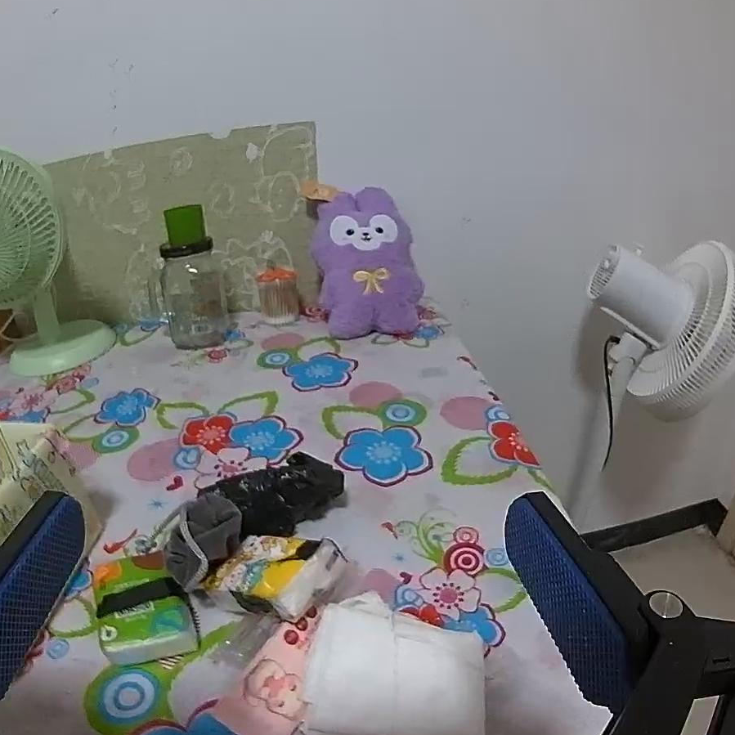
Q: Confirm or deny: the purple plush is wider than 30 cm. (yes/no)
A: no
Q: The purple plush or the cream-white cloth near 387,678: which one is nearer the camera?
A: the cream-white cloth
